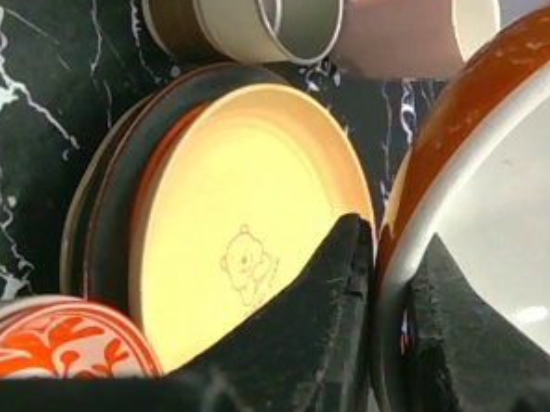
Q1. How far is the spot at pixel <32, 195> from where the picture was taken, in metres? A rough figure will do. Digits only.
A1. 0.39

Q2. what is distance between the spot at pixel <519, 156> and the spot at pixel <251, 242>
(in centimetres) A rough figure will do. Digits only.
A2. 32

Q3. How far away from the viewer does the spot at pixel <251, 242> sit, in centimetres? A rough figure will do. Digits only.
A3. 45

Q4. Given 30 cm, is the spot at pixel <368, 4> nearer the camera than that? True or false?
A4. False.

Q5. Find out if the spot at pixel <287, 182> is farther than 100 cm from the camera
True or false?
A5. False.

